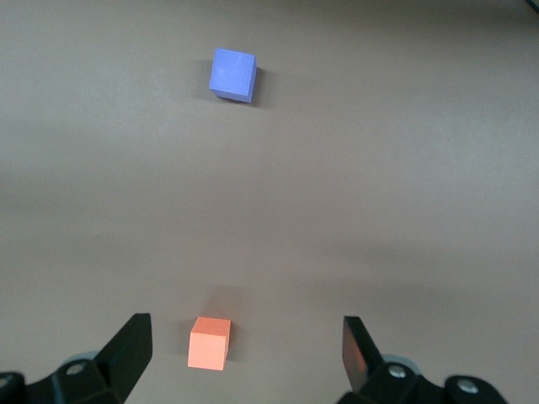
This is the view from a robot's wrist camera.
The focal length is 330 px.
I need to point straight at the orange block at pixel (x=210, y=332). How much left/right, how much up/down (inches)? left 4 inches; down 8 inches
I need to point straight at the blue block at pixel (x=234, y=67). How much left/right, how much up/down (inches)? left 2 inches; up 9 inches
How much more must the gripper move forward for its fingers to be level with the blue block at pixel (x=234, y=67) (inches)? roughly 14 inches
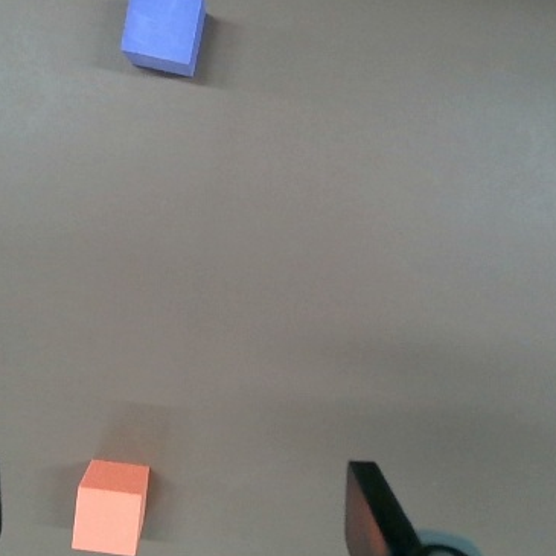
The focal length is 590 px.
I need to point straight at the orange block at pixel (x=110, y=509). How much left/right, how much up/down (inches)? left 3 inches; down 9 inches
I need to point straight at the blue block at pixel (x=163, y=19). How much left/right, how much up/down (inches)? left 1 inch; up 9 inches
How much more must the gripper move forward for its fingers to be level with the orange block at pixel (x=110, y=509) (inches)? roughly 14 inches
